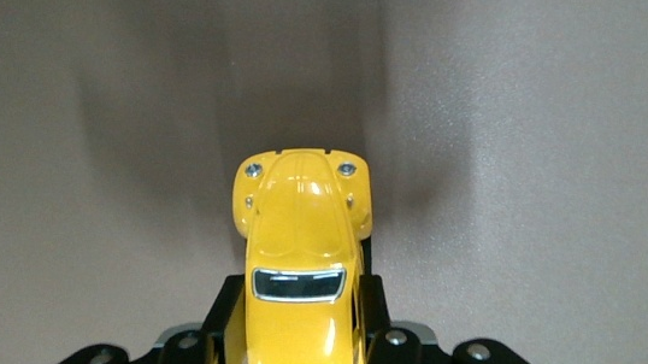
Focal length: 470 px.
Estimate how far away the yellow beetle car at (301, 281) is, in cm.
14.1
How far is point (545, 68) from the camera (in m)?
0.15
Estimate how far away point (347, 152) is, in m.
0.16
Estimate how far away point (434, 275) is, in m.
0.17
